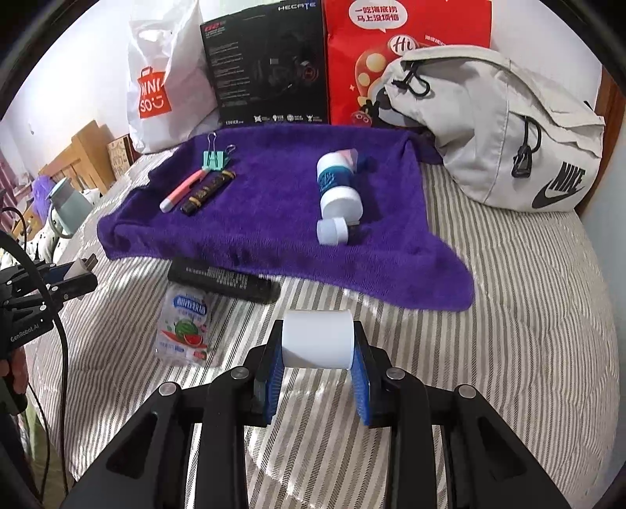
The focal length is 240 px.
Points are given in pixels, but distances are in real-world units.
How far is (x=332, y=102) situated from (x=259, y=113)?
0.134m

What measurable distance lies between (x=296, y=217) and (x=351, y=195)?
6.1 cm

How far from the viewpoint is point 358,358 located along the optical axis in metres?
0.090

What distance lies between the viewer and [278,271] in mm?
188

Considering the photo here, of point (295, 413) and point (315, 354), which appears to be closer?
point (315, 354)

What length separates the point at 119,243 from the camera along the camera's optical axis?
214 millimetres

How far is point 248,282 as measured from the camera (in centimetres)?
17.4

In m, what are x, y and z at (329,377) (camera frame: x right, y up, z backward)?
(0.008, -0.074, -0.146)

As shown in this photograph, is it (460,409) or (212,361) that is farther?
(212,361)

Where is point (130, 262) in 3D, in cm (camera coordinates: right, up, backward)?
(-22.0, 0.4, -22.0)

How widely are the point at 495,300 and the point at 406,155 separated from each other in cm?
17.9

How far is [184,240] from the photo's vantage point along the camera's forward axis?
18.2 cm

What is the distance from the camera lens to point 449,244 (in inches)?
7.95

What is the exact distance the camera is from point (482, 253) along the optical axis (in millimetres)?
193

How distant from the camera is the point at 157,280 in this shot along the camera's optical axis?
0.203 metres

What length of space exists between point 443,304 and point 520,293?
0.306 ft

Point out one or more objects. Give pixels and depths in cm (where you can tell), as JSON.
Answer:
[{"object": "black remote", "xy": [223, 280], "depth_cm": 16.5}, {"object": "clear candy bottle", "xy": [184, 325]}, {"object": "small white cylinder", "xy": [318, 345], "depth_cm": 9.9}, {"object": "white-and-blue bottle", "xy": [337, 184], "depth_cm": 19.7}, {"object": "small white cap", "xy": [331, 231], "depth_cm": 18.8}]

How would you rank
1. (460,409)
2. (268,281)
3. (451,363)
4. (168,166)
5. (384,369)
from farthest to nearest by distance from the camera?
(168,166) → (268,281) → (451,363) → (384,369) → (460,409)
